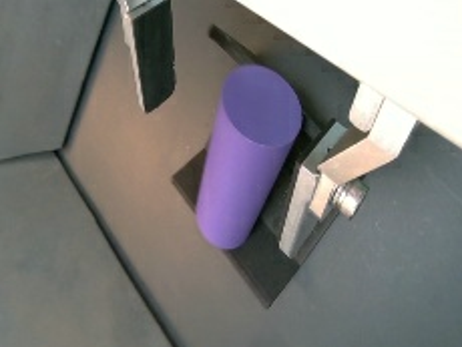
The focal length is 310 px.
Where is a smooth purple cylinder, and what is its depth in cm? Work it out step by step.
Position in the image: (258, 121)
Edges: (209, 149), (280, 167)
Size in pixels = sqrt((280 - 209)**2 + (167 - 149)**2) = 73 px
Physical size ~ 4.5 cm
Depth = focal length * physical size / size in pixels = 310 * 4.5 / 73 = 19.1 cm
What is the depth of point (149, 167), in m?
0.34
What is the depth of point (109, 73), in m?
0.36
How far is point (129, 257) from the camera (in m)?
0.37
